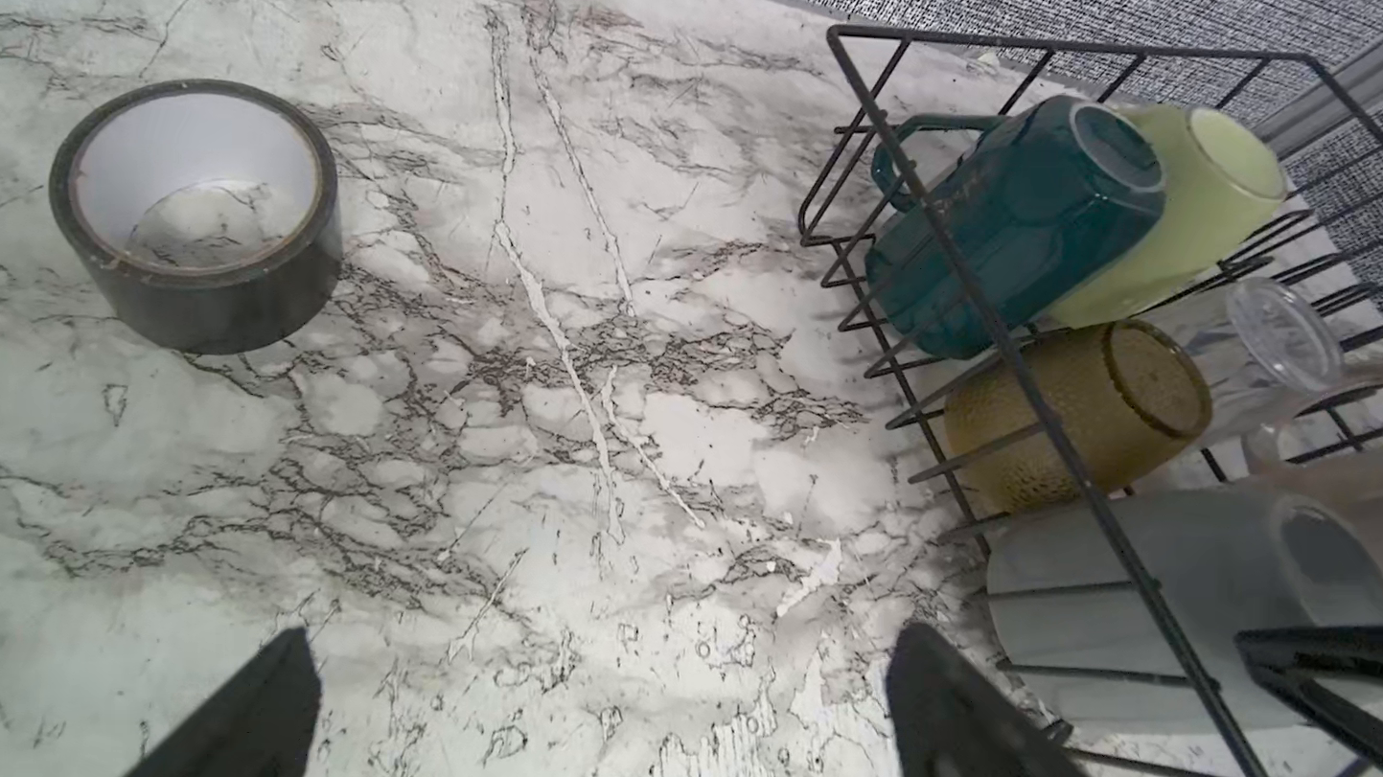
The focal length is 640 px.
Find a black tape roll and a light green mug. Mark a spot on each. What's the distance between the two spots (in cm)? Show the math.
Black tape roll: pixel (191, 132), depth: about 26.8 cm
Light green mug: pixel (1226, 184), depth: about 30.3 cm
Offset across the image: about 46.7 cm
Depth offset = 30.3 - 26.8 = 3.5 cm
Distance = sqrt(offset across the image^2 + depth offset^2) = sqrt(46.7^2 + 3.5^2) = 46.8 cm
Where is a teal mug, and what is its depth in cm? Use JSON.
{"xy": [1053, 196], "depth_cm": 26.8}
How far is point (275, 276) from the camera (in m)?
0.24
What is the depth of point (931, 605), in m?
0.30
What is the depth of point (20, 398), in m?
0.23
